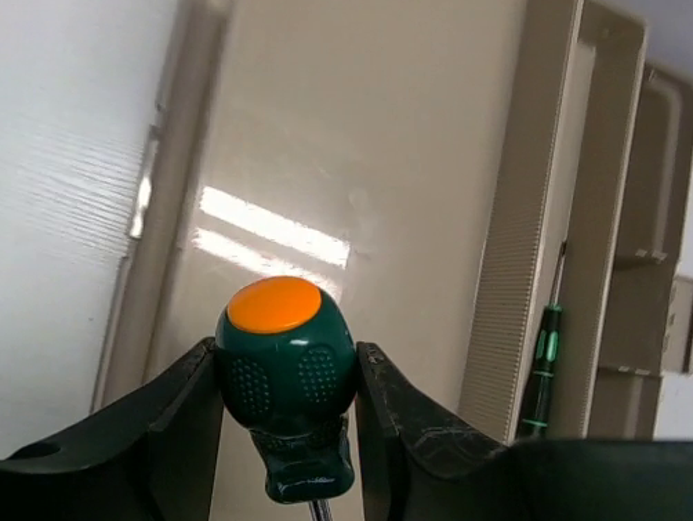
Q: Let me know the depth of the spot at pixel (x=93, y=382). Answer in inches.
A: ~15.6 in.
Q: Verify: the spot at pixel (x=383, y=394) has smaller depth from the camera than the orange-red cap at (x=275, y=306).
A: Yes.
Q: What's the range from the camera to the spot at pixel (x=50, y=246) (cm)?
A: ~39.0 cm.
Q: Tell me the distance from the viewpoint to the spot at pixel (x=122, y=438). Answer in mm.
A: ~77 mm.
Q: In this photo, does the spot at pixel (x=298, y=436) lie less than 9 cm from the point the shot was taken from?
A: No.
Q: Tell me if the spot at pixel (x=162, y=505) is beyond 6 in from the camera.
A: No.
